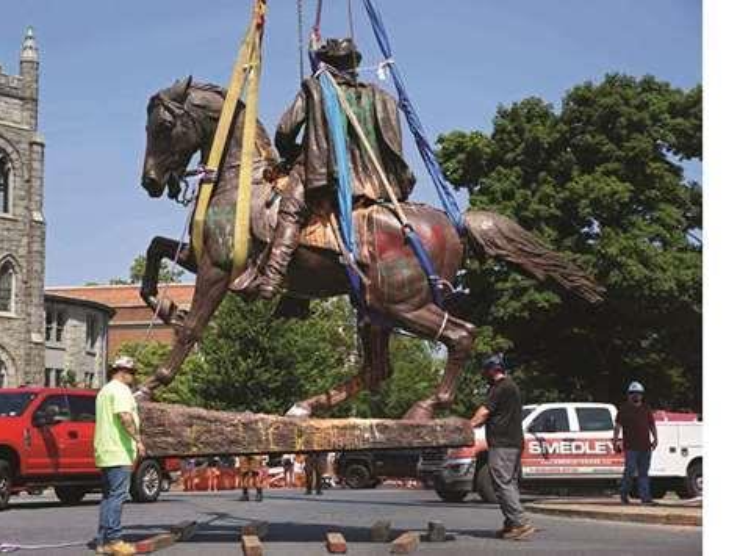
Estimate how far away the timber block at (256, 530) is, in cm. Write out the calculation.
Endpoints: (242, 527), (268, 530)
Physical size ≈ 20.8 cm
Size in the image = √((268 - 242)² + (530 - 527)²) = 26 px
Focal length ≈ 1290 px
Distance = focal length × physical size / size in the image = 1290 × 20.8 / 26 = 1032.0 cm
